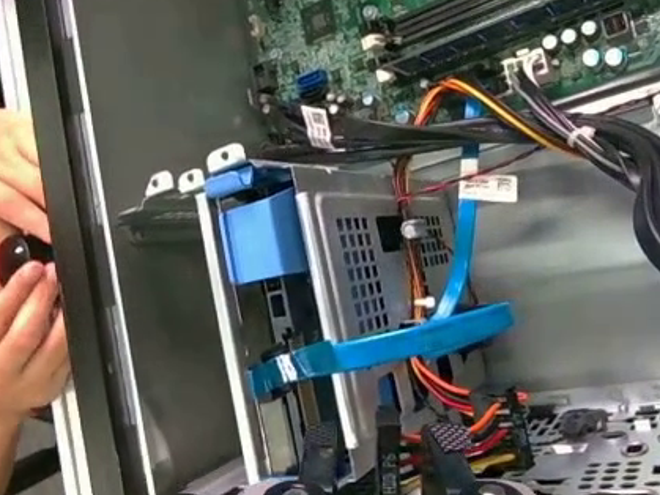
Please identify which of pixel [564, 40] and pixel [523, 229] is nearest the camera.

Pixel [564, 40].

what is distance between pixel [564, 40] and pixel [167, 164]
No need to be exact.

192mm.

How much distance separates the camera from pixel [597, 279]? No need to be exact.

308mm.

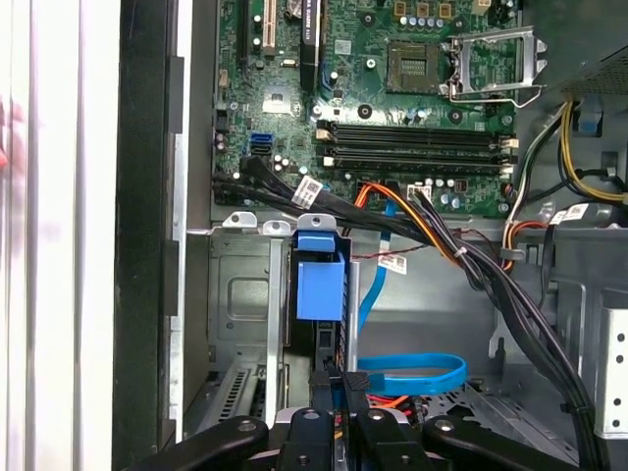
Please identify which of pixel [246, 235] and pixel [25, 77] is nearest the camera.

Pixel [246, 235].

what is distance between pixel [25, 77] and pixel [246, 235]
No need to be exact.

288mm.

How much distance separates the camera from pixel [65, 407]? No need to be exact.

332mm.

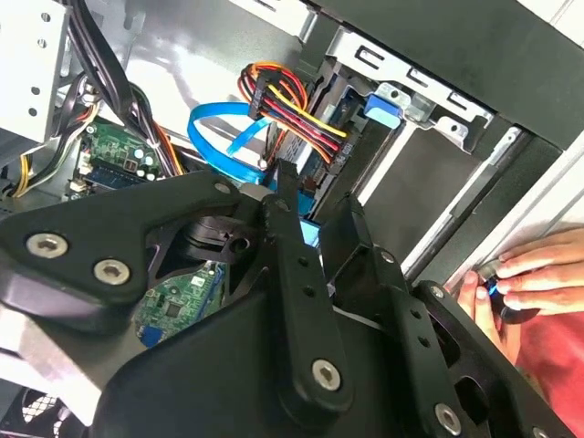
Please identify which of pixel [461, 64] and pixel [59, 364] is nearest the camera.

Pixel [59, 364].

what is distance between pixel [91, 300] and pixel [547, 44]
No need to be exact.

181mm.

How much distance separates the camera from pixel [317, 47]? No need to be exact.

145mm.

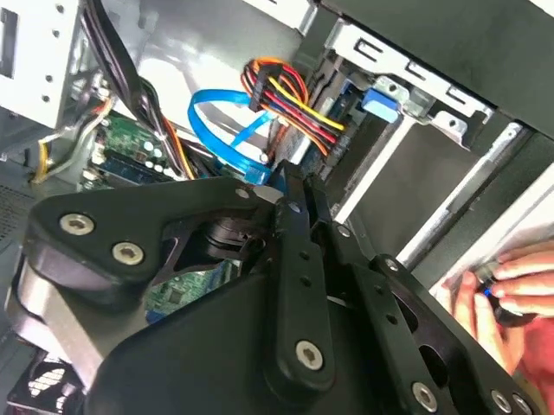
Please identify which of pixel [300, 133] and pixel [345, 79] is nearest the camera.

Pixel [345, 79].

what is distance between pixel [176, 143] and pixel [300, 133]
No need to be exact.

114mm.

How much distance separates the camera from pixel [330, 363]? No need to be exact.

64mm.

